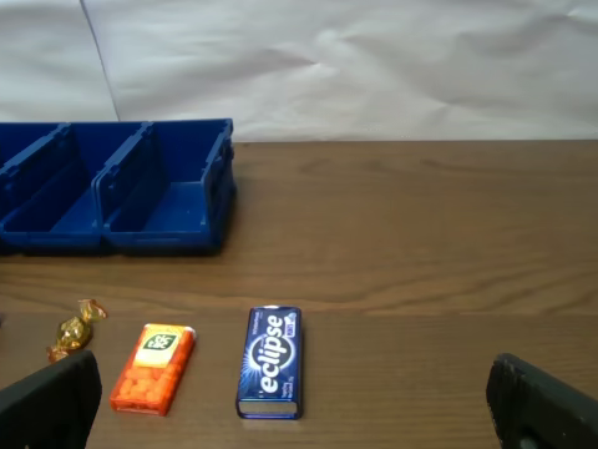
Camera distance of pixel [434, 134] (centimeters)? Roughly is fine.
About 60cm.
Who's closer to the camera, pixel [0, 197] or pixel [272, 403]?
Pixel [272, 403] is closer to the camera.
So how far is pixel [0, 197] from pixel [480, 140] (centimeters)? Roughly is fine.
It comes to 60cm.
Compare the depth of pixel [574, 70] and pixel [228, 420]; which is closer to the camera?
The nearer one is pixel [228, 420].
